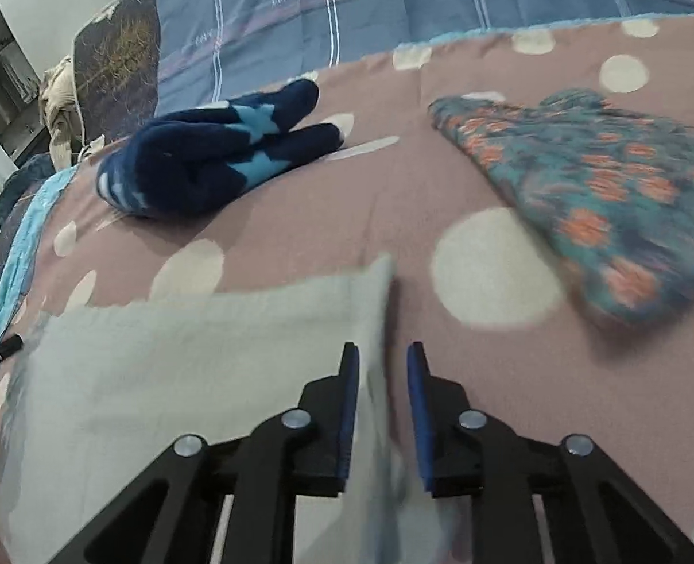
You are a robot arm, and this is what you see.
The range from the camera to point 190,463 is 2.6in.
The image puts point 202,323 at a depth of 7.7in.
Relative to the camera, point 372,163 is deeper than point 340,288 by 2.8in.
